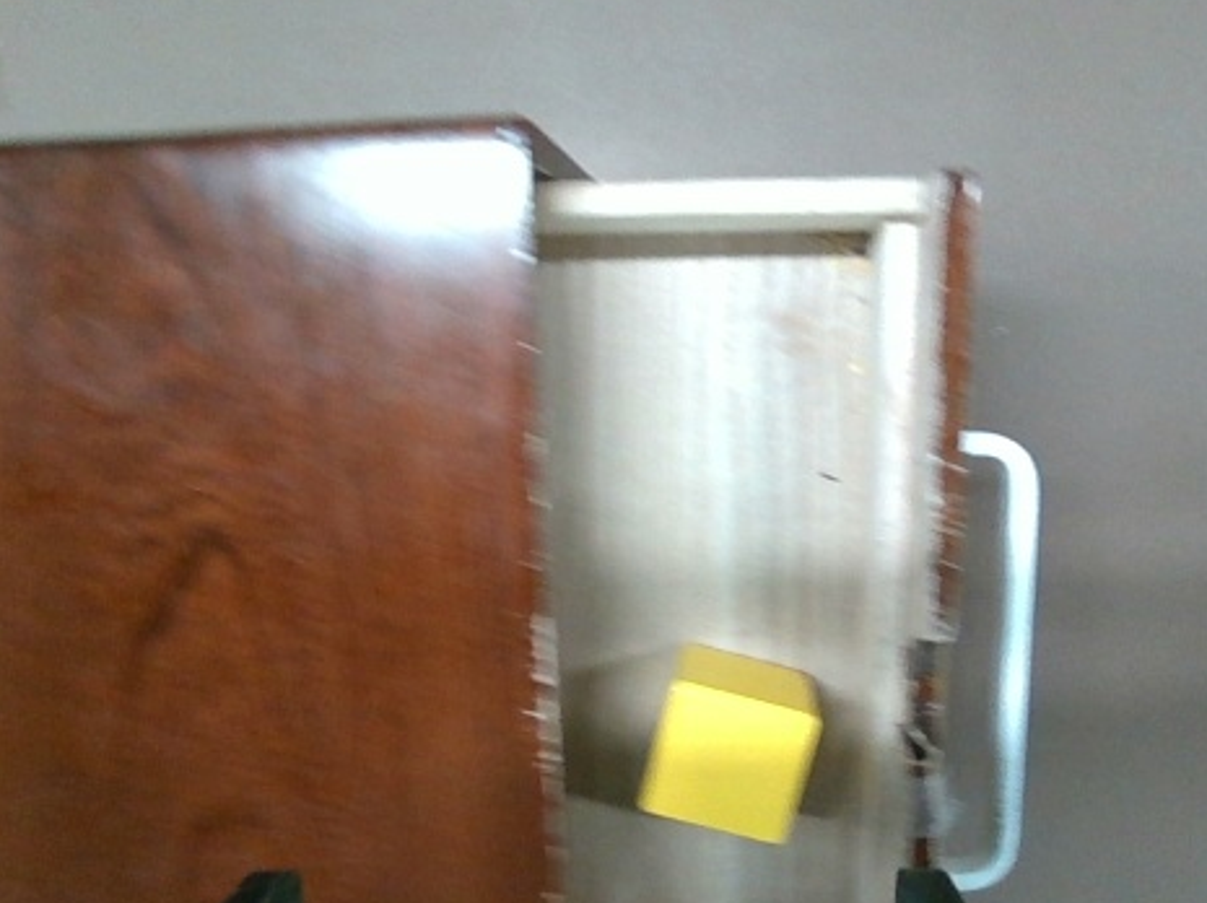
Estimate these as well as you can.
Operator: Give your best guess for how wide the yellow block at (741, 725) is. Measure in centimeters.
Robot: Best guess: 5.1 centimeters.
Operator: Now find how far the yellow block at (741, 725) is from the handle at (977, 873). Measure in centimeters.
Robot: About 11.2 centimeters apart.
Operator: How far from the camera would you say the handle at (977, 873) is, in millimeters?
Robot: It's roughly 367 millimeters from the lens.
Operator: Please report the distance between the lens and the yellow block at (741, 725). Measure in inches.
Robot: Roughly 13.2 inches.
